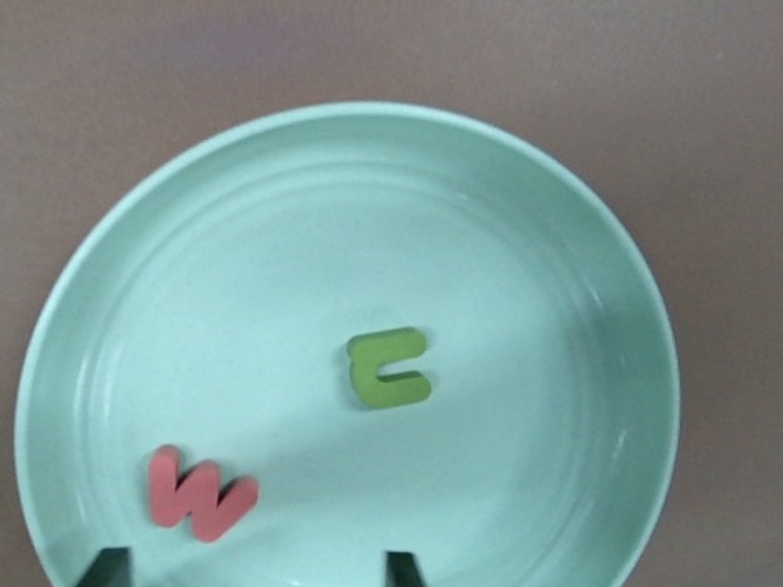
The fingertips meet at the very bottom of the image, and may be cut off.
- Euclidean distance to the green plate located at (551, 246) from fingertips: 13.0 centimetres
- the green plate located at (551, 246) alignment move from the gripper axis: 8.7 centimetres to the right; 8.7 centimetres up
